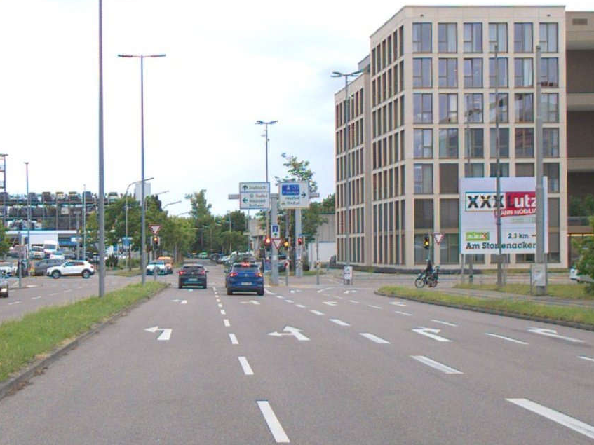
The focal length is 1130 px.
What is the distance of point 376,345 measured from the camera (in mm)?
21655

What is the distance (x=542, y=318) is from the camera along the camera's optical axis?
31.1m

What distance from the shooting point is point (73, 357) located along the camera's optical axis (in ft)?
61.1

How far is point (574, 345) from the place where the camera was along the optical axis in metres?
22.4

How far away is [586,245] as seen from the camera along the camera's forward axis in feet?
145

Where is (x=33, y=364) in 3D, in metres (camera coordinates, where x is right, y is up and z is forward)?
(-3.74, -1.91, 15.76)

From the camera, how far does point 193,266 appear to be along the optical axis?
67926 millimetres

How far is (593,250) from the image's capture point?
44.7 m

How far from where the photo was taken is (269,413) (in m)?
11.7

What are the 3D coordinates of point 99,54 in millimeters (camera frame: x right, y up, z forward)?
(-6546, 5338, 37372)

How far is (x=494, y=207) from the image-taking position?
6712 centimetres

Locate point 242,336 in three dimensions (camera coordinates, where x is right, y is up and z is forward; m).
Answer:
(-1.17, -2.32, 24.09)
